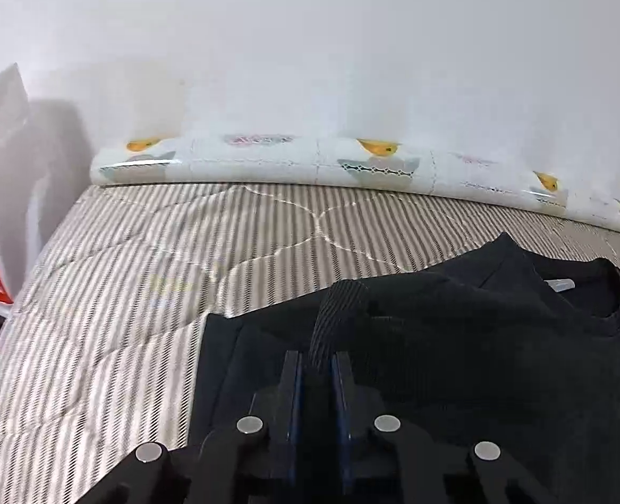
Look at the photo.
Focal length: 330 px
Prompt: What distance is pixel (281, 430) from the camera at, in centimetres? Digits only.
Response: 7.3

Prompt: Quick check: how far is pixel (201, 215) from pixel (266, 221), in centimetres? Digits only.
Response: 5.8

Prompt: If you measured from the camera, would pixel (425, 355) or pixel (57, 256) be closer?
Response: pixel (425, 355)

Prompt: Taking depth into account, what's the distance between pixel (281, 430) and pixel (204, 45), in centimetres? Digits only.
Response: 33.0

Prompt: What's the camera depth reading for pixel (201, 215), in centimetres? Digits only.
Response: 27.2

Prompt: What's the z-distance of pixel (487, 41) from the camera, in centimetres? Digits only.
Response: 26.6

